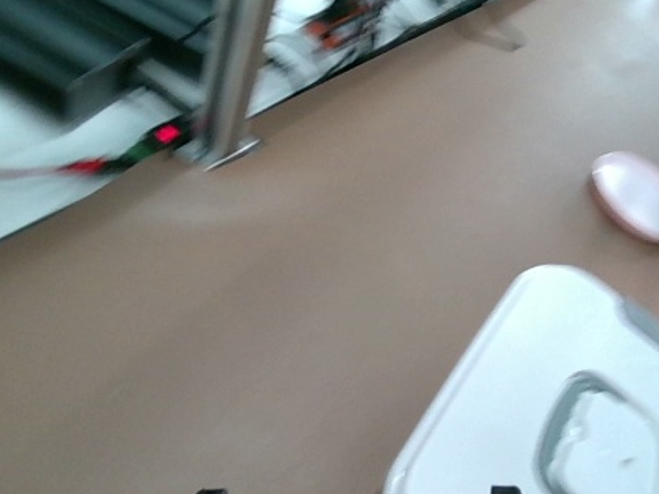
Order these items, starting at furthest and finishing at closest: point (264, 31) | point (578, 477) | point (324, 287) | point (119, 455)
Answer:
point (324, 287) > point (264, 31) > point (119, 455) > point (578, 477)

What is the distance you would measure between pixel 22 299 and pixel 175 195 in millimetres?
184

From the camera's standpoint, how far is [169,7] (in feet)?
2.417

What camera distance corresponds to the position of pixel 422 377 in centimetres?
59.9

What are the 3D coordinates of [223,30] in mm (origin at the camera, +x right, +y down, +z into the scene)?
(-97, -202, 591)

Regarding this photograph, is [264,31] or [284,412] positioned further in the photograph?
[264,31]

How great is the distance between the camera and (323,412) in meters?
0.543

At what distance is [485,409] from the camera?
0.408 m

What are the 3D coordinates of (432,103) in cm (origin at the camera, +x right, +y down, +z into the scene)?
(15.9, -21.9, 92.9)

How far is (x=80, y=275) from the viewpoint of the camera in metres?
0.560

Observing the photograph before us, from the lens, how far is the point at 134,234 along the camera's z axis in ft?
1.988

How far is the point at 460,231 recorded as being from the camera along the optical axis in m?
0.760

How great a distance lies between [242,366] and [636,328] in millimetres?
356

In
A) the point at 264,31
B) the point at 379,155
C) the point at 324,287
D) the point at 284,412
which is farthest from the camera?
the point at 379,155

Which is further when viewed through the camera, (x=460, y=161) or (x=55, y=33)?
(x=460, y=161)

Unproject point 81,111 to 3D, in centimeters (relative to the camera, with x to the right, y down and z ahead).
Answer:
(-25.2, -13.8, 65.9)

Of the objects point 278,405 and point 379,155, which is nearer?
point 278,405

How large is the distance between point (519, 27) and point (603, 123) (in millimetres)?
287

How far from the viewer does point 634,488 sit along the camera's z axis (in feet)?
1.312

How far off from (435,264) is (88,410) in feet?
1.309

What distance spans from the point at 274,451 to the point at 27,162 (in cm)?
36.2

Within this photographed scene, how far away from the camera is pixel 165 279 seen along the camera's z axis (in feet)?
1.914

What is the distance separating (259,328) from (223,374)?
6.1 cm
